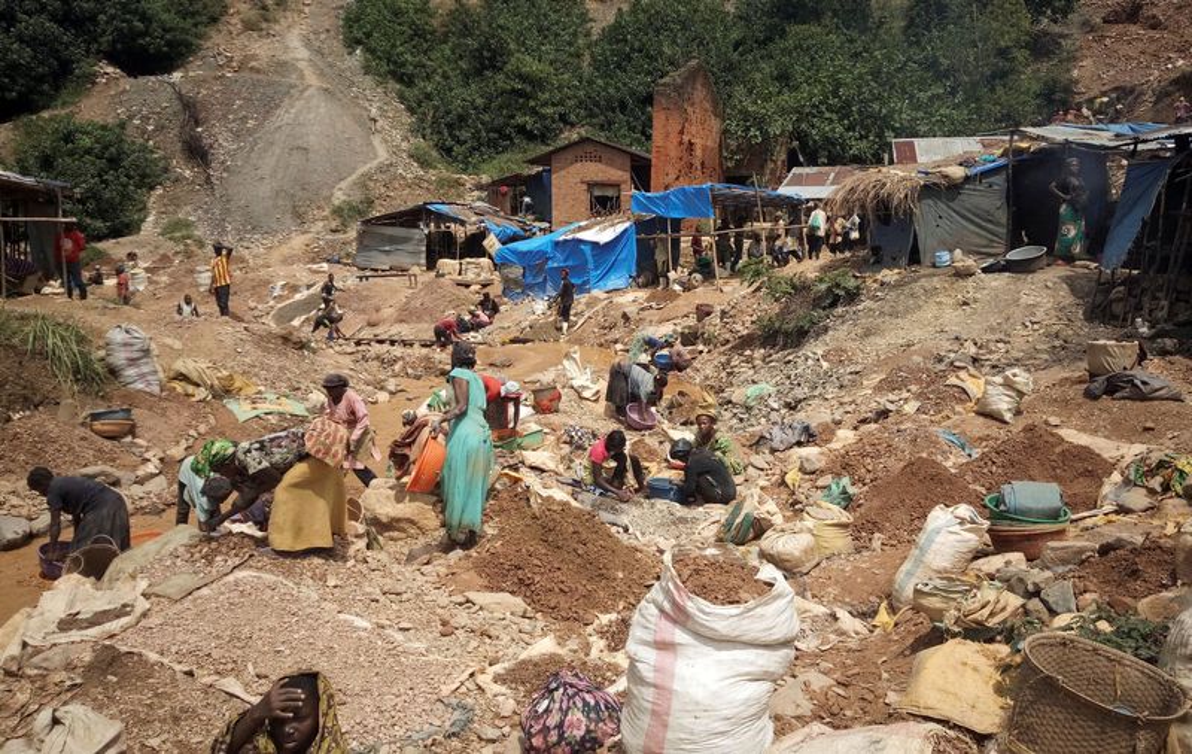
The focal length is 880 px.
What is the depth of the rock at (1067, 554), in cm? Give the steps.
Opposite edges: (1039, 557), (1095, 554)
True span ≈ 31.8 cm
Span in the image = √((1095 − 1039)² + (557 − 554)²) = 56 px
Depth = focal length × true span / span in the image = 880 × 31.8 / 56 = 499.7 cm
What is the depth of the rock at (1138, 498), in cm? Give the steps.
Opposite edges: (1115, 501), (1155, 499)
True span ≈ 26.5 cm
Span in the image = √((1155 − 1115)² + (501 − 499)²) = 40 px
Depth = focal length × true span / span in the image = 880 × 26.5 / 40 = 583.0 cm
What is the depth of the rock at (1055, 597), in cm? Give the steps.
Opposite edges: (1039, 597), (1075, 597)
True span ≈ 17.9 cm
Span in the image = 1075 − 1039 = 36 px
Depth = focal length × true span / span in the image = 880 × 17.9 / 36 = 437.6 cm
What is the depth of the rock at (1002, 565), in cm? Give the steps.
Opposite edges: (969, 570), (1025, 557)
True span ≈ 33.7 cm
Span in the image = √((1025 − 969)² + (570 − 557)²) = 57 px
Depth = focal length × true span / span in the image = 880 × 33.7 / 57 = 520.3 cm
